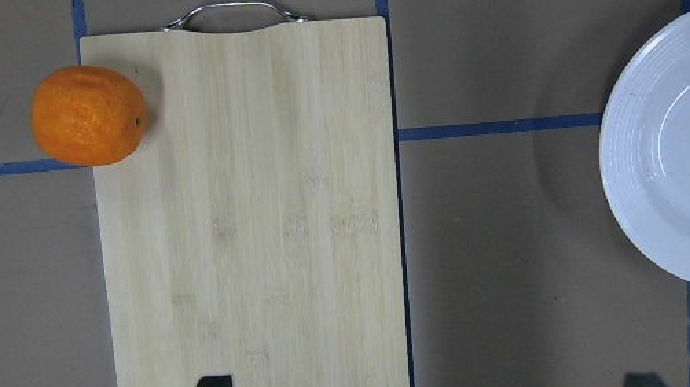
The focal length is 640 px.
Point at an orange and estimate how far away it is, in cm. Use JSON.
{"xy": [90, 111], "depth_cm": 43.5}
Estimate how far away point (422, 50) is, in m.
0.509
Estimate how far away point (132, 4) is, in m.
0.506
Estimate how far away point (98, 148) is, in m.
0.445
